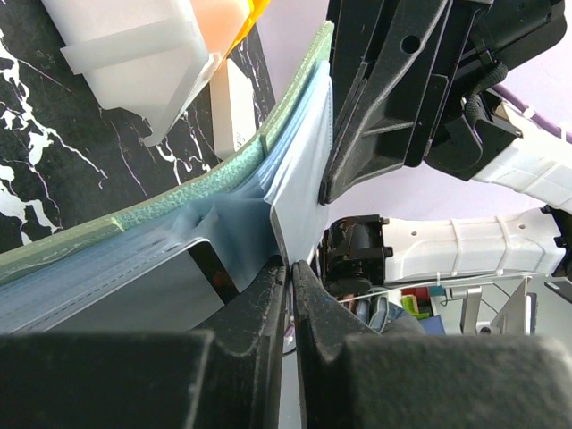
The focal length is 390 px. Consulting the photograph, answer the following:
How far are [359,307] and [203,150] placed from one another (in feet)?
1.89

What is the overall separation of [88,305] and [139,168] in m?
0.18

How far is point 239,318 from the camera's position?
0.09 metres

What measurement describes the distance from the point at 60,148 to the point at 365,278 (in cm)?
34.3

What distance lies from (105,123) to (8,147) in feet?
0.23

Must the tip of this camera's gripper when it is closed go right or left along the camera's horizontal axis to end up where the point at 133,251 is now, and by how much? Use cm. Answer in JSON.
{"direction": "left", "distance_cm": 4.2}

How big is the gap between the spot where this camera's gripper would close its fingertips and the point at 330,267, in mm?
319

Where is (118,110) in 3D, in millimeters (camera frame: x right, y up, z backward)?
(-108, 67, -252)

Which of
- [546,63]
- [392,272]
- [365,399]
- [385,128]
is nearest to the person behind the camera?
[365,399]

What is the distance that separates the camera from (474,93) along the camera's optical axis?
27.7 cm

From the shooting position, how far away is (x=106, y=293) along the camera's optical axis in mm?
102

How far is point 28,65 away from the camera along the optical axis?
189 millimetres

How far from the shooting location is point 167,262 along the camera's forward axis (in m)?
0.11

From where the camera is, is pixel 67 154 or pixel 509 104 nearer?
pixel 67 154

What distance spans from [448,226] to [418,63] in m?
0.31

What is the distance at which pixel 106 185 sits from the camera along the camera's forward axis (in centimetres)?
23.1

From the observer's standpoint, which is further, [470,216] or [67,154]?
[470,216]

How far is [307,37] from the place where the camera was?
62.2 cm

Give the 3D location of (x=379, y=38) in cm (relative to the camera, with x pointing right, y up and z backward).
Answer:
(4.3, 8.1, -17.8)

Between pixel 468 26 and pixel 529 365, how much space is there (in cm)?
20.5

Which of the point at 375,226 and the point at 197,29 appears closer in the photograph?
the point at 197,29

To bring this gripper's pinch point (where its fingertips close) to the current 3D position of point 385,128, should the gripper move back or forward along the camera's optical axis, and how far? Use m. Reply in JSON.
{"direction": "forward", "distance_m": 0.043}

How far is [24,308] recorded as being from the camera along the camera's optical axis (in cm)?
9.7

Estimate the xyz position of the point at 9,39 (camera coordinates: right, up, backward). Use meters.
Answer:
(-0.128, 0.081, -0.181)

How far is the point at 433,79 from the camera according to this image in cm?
19.8

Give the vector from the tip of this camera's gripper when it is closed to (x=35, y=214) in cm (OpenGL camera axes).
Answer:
(-11.8, 1.9, -3.3)

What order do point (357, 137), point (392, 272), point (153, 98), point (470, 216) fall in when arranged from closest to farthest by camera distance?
point (357, 137) → point (153, 98) → point (392, 272) → point (470, 216)
